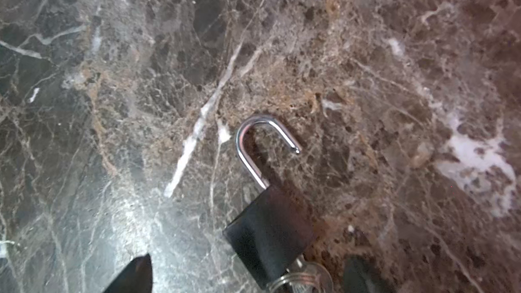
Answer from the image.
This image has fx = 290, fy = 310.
Q: To drag a selection box from the center of the dark padlock at pixel (269, 236) to the center of the padlock shackle at pixel (261, 118) in top-origin pixel coordinates, would the y displacement be negative or positive?
A: negative
Q: Which of the dark padlock at pixel (269, 236) or the padlock shackle at pixel (261, 118) survives longer if the picture is cropped upward from its bottom?
A: the padlock shackle
